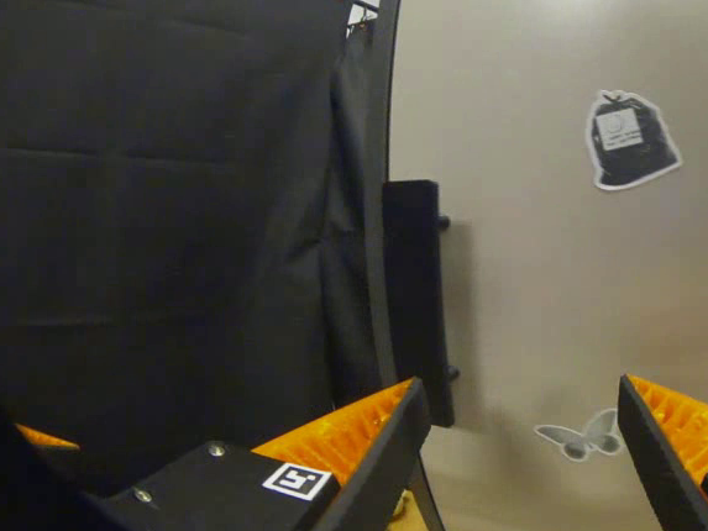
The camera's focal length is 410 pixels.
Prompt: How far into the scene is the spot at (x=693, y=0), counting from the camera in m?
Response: 0.101 meters.

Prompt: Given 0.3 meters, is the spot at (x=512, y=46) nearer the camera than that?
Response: Yep.

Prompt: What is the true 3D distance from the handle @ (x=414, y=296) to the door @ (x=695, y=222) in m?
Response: 0.145 meters.

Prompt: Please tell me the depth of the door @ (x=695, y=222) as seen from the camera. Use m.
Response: 0.131 meters.

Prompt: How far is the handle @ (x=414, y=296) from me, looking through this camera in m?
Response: 0.196 meters.

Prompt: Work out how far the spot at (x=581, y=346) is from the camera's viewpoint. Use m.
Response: 0.181 meters.

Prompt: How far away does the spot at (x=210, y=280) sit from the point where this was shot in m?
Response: 0.640 meters.

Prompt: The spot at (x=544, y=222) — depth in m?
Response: 0.183 meters.

